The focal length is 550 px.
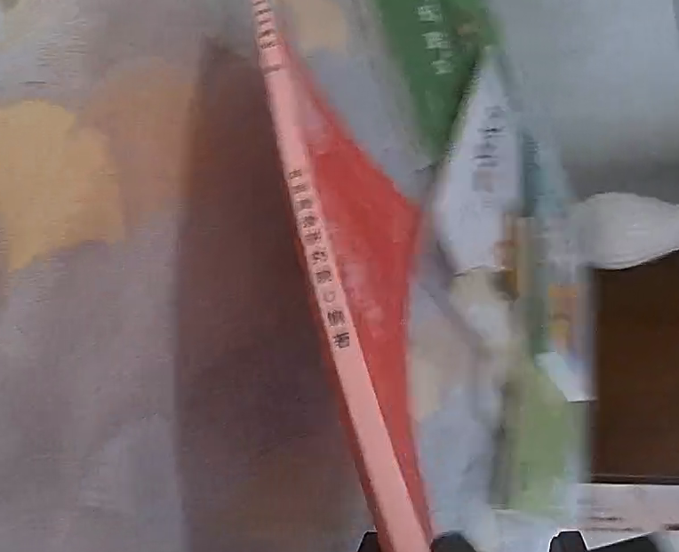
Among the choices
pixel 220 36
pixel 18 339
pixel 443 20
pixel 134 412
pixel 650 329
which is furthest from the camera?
pixel 650 329

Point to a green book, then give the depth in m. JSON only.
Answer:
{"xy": [425, 19], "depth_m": 0.297}

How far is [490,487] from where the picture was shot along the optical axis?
296 millimetres

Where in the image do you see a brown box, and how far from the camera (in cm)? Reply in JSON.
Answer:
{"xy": [674, 365], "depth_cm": 54.9}

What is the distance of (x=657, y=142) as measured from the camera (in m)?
0.52

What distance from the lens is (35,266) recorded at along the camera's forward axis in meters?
0.12

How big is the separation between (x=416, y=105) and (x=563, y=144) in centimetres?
36.1

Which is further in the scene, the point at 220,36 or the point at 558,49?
the point at 558,49

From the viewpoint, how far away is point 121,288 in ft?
0.44

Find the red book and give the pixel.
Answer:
[336,259]

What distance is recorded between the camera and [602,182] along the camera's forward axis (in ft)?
1.98

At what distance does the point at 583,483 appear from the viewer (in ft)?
1.76

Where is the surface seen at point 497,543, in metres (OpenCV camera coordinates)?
(0.094, 0.164, 0.296)

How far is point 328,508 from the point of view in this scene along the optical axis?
184 millimetres

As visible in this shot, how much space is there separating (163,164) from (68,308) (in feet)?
0.16

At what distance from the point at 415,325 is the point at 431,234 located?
0.157ft

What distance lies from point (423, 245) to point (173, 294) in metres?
0.14

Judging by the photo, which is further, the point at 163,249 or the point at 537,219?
the point at 537,219

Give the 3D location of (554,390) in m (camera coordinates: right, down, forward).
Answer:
(0.164, 0.086, 0.389)

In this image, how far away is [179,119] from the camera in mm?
155
